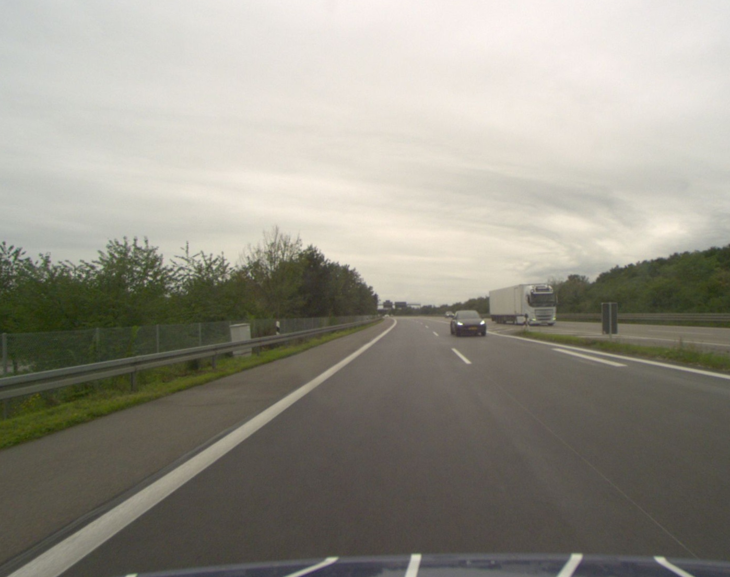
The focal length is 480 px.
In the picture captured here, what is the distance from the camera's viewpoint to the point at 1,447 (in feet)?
22.3

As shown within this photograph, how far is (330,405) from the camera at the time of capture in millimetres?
8755

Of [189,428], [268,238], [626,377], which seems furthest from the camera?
[268,238]

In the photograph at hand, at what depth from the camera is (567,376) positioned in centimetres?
1085

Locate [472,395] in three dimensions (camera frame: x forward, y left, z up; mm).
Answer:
(9054, -2165, -2104)

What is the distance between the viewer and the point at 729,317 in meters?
18.1

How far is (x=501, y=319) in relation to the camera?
179 feet

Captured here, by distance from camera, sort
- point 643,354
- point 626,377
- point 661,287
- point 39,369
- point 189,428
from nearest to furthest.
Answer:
point 189,428 → point 626,377 → point 643,354 → point 39,369 → point 661,287

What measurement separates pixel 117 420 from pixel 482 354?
40.6 feet

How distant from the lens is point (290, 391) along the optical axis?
1086 centimetres

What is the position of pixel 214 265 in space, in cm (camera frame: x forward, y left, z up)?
(4058, 1192, 178)

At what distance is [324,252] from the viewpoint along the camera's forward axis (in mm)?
53323

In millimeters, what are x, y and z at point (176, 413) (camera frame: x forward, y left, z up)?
(8905, 3319, -2267)

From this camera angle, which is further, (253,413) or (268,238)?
(268,238)

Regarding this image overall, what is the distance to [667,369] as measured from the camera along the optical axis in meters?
11.1

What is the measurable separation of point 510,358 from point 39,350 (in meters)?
20.5

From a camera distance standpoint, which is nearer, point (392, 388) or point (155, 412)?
point (155, 412)

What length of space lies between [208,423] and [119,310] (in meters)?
16.2

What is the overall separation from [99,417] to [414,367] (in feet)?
27.2

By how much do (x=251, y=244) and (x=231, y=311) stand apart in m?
9.62

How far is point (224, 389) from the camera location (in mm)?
11541

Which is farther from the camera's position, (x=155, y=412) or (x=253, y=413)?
(x=155, y=412)

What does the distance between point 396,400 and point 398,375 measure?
3.53 meters
